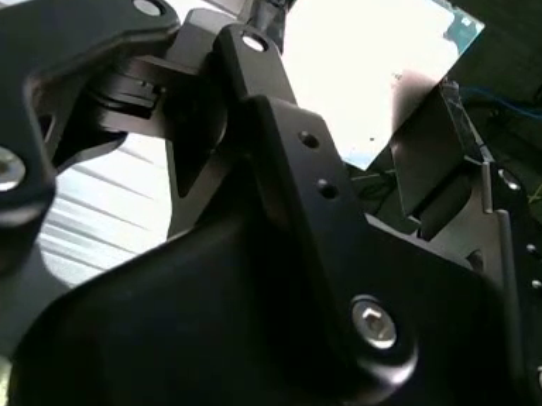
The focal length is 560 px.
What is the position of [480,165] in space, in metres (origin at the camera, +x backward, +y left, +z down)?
(-0.127, -0.049, -0.009)

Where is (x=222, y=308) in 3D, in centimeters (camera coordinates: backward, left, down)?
(-7.1, 0.6, 1.3)

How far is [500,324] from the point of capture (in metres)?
0.09

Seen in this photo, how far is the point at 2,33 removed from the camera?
83 mm

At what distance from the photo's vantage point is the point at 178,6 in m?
0.39

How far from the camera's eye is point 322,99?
148mm

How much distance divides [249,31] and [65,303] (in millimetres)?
71

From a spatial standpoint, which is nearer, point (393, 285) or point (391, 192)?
point (393, 285)

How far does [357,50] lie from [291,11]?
0.02 meters

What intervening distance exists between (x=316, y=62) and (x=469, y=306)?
7.6cm

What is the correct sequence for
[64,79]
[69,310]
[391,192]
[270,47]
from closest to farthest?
[69,310] → [64,79] → [270,47] → [391,192]

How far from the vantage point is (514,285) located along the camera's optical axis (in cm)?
8.9

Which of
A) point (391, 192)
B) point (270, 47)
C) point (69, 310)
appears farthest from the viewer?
point (391, 192)

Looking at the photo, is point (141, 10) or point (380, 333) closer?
point (380, 333)

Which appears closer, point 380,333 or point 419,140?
point 380,333

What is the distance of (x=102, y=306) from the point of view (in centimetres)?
6.4

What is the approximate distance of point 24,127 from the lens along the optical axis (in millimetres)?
72

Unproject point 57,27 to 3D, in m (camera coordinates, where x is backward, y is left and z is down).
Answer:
(-0.090, 0.034, -0.028)

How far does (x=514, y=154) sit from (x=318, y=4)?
1.41 metres

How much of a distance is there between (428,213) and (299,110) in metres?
0.06

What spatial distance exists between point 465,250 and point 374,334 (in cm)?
5.0

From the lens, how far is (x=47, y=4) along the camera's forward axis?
9.3cm

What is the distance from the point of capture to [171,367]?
0.06 metres
